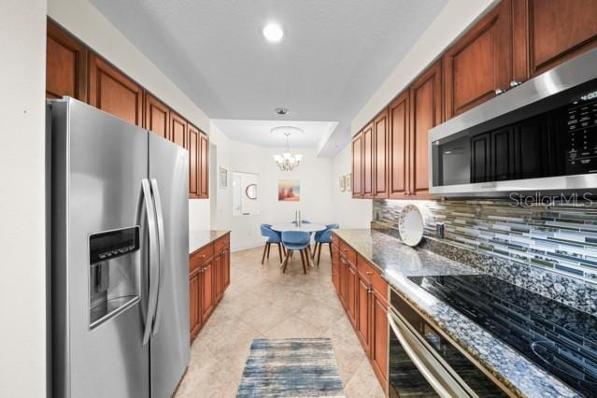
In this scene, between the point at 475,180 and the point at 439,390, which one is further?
the point at 475,180

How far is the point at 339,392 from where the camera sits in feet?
5.21

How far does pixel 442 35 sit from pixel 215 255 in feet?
9.12

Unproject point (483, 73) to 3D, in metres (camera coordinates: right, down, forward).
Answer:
(0.92, -0.63, 1.13)

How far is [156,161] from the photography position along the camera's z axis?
4.22 feet

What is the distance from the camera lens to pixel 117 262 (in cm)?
107

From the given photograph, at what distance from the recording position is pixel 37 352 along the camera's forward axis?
0.73m

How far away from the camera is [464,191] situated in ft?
3.61

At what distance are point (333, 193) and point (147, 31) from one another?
558 centimetres

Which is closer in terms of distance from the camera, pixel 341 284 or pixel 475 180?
pixel 475 180

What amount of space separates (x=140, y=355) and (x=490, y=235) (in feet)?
6.74

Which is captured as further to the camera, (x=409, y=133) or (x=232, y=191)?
(x=232, y=191)

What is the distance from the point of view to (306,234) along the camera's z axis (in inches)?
159

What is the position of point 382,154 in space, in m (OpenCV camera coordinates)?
(0.87, -0.46, 2.35)

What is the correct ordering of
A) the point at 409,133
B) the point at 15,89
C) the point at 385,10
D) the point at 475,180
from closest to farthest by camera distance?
the point at 15,89, the point at 475,180, the point at 385,10, the point at 409,133

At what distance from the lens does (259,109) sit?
9.89ft

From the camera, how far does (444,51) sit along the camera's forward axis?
1.41 meters

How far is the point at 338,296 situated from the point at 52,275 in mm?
2807

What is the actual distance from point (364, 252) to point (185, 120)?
2371mm

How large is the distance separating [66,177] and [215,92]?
202cm

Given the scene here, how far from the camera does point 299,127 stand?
4621mm

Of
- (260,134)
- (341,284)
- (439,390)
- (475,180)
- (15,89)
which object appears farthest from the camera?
(260,134)

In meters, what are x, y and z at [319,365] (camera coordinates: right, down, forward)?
(0.17, 1.35, 1.84)
